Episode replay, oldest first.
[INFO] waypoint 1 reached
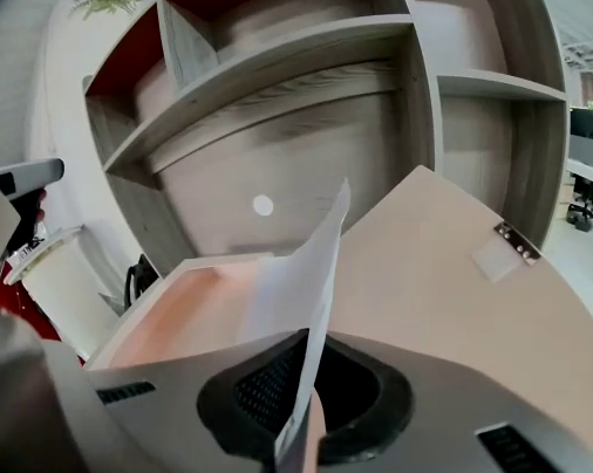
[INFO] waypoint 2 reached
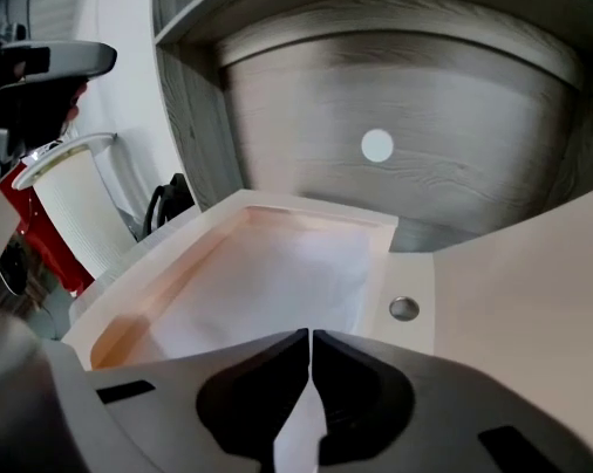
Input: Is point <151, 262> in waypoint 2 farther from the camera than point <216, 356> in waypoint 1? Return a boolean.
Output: True
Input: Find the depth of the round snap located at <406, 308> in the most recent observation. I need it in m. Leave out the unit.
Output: 0.149
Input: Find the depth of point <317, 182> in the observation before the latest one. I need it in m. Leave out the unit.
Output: 0.344
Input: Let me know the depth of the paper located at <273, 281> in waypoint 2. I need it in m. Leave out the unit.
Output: 0.202
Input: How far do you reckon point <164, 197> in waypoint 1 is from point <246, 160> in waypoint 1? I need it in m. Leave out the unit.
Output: 0.305
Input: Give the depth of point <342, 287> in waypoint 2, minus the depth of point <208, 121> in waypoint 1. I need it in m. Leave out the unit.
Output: -0.125
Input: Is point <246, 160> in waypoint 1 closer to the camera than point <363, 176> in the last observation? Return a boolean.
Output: False
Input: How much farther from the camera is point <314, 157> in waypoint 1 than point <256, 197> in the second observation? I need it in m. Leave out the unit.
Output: 0.065
